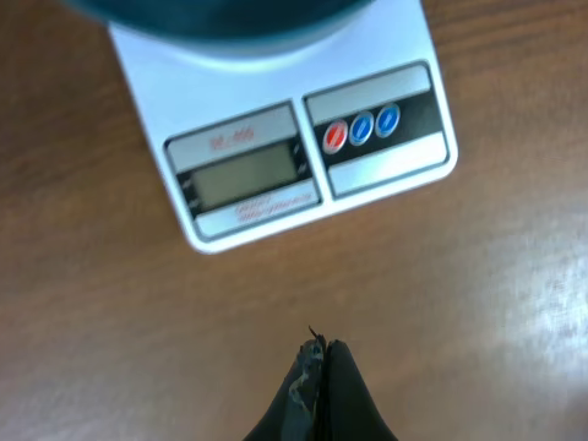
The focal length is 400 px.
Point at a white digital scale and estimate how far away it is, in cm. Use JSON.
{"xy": [300, 132], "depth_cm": 20.5}
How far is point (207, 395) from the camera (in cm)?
23.0
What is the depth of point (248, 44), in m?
0.123
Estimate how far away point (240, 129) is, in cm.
20.1
